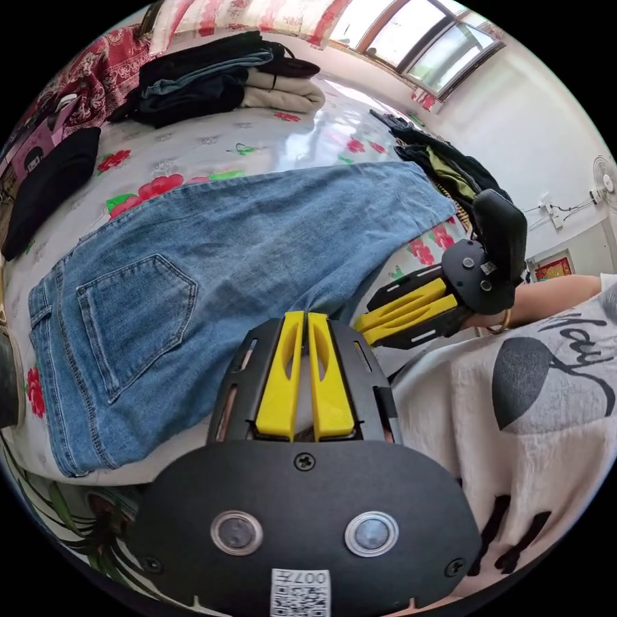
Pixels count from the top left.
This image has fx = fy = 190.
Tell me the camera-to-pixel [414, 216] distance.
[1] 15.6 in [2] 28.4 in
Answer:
1
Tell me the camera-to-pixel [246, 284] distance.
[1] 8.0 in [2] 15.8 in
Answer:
1
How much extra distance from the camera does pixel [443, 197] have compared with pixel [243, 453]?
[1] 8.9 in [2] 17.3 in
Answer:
2
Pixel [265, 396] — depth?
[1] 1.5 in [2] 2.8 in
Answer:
2
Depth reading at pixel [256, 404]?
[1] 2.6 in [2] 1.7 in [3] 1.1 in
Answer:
1
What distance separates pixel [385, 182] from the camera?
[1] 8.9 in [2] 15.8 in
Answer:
2
